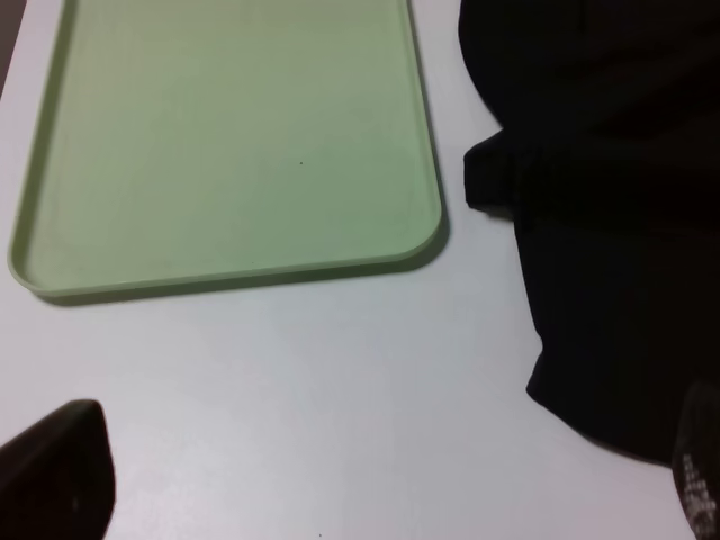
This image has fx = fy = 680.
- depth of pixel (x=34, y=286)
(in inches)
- Looks like 16.4 in.
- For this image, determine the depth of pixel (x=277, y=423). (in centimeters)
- About 37.1 cm.
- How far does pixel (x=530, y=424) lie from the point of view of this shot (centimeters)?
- It's roughly 36.2 cm from the lens.
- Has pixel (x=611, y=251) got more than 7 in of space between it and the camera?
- yes
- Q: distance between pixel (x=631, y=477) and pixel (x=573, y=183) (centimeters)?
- I'd say 16.1 cm.
